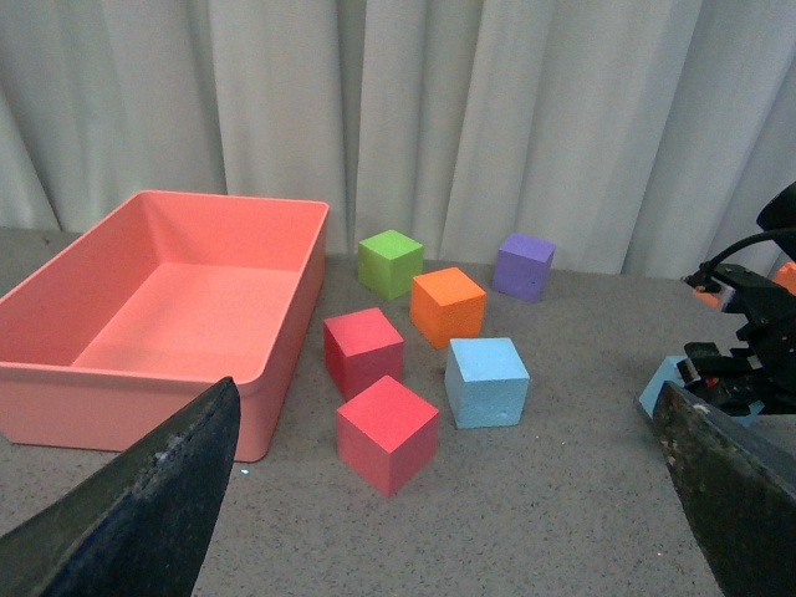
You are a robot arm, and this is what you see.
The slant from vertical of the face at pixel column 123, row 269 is 2°.
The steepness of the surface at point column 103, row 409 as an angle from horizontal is 84°.
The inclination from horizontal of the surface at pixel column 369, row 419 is 1°.
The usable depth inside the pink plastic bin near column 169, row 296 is 99 mm.
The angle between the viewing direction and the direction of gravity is 58°.
